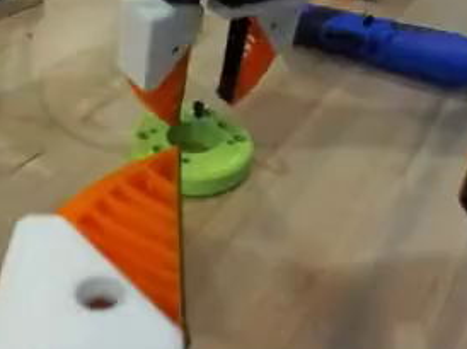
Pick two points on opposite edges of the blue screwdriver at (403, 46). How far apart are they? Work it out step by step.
Actual size ≈ 4.3 cm
Opposite edges: (397, 71), (409, 25)
Size in the image = √((409 - 397)² + (71 - 25)²) = 48 px
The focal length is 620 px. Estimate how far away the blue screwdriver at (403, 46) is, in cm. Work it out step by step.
Depth = focal length × actual size / size in the image = 620 × 4.3 / 48 = 55.5 cm
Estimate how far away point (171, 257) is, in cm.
14.9
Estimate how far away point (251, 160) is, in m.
0.448
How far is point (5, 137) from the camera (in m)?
0.471
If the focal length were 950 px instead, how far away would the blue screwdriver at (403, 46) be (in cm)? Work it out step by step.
Depth = focal length × actual size / size in the image = 950 × 4.3 / 48 = 85.1 cm
